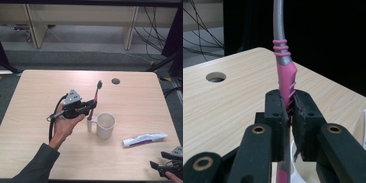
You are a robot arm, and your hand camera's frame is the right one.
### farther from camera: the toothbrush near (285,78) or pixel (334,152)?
The toothbrush near (285,78)

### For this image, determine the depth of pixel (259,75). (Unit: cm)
44.8 cm

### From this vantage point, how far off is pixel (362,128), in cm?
34.3 cm

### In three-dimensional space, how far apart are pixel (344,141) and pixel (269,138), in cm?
2.9 cm

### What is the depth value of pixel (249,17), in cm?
117.1 cm

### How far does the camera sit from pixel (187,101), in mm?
326 mm

